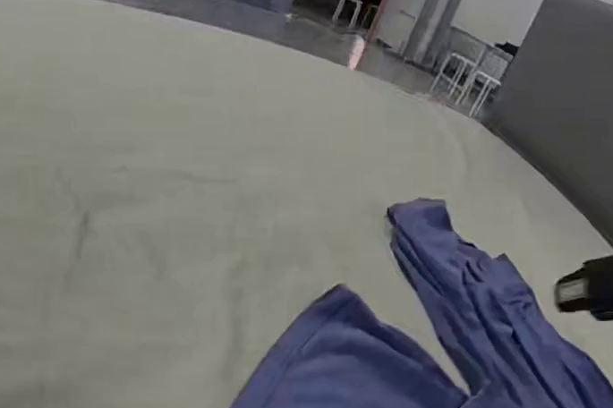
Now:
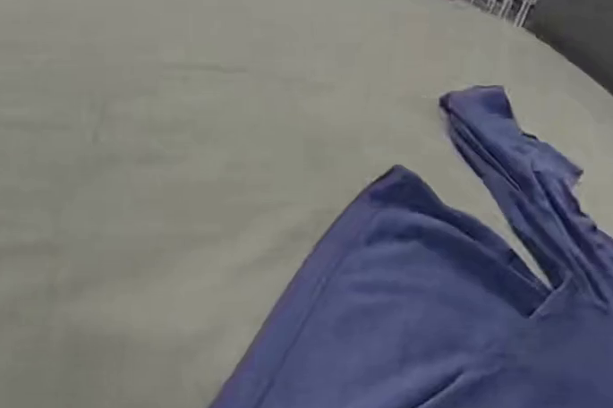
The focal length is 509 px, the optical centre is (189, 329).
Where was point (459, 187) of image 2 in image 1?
[394, 302]
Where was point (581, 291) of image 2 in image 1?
[497, 396]
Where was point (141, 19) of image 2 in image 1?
[120, 114]
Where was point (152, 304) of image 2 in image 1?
[123, 406]
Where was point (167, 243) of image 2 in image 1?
[137, 350]
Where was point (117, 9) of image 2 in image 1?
[98, 101]
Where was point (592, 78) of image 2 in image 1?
[540, 172]
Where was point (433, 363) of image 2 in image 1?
out of view
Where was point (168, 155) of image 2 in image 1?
[140, 263]
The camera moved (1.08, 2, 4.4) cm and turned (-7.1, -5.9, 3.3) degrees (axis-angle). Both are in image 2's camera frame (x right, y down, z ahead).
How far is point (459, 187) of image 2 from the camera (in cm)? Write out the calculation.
Same point in image 1: (394, 302)
Lens distortion: too large to triangulate
Estimated depth ≈ 35.5 cm
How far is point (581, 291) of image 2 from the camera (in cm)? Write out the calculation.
Same point in image 1: (497, 396)
Lens distortion: too large to triangulate
Estimated depth ≈ 29.2 cm
